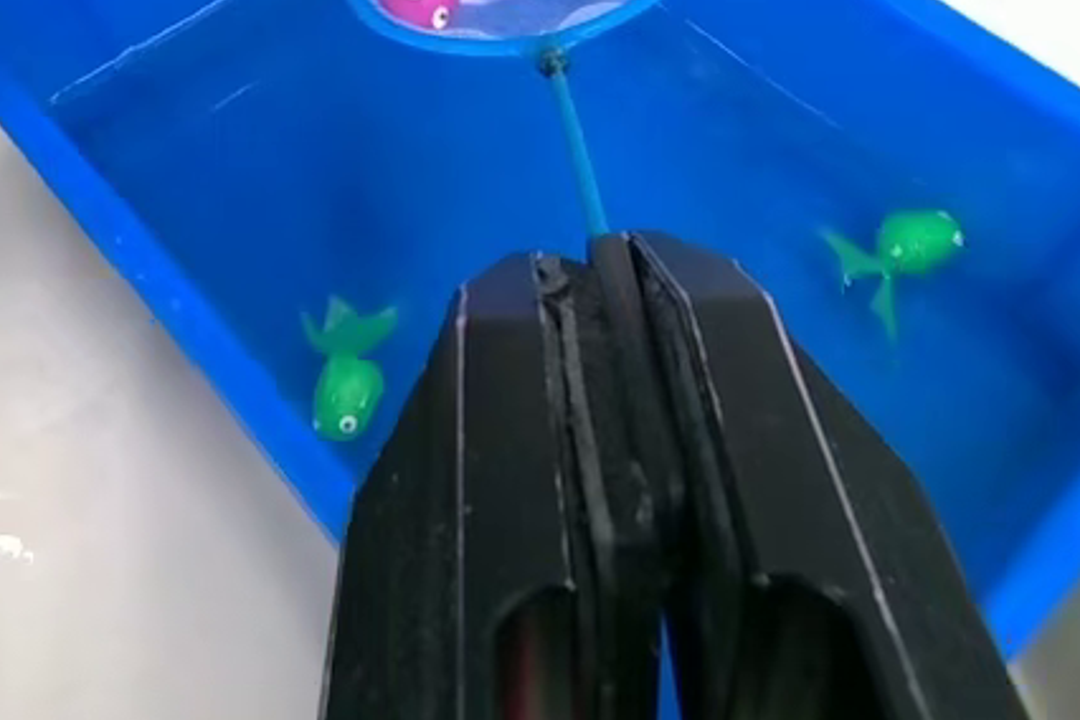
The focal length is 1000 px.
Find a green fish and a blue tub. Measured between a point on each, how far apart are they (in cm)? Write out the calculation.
Green fish: at (916, 239), depth ≈ 24.8 cm
Blue tub: at (229, 21), depth ≈ 32.4 cm
Gap across the image ≈ 20.6 cm
Depth gap = 32.4 - 24.8 = 7.6 cm
Straight-line distance = √(gap across the image² + depth gap²) = √(20.6² + 7.6²) = 22.0 cm
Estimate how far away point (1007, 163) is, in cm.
23.4
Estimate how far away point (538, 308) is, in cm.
7.6
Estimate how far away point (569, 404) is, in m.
0.068
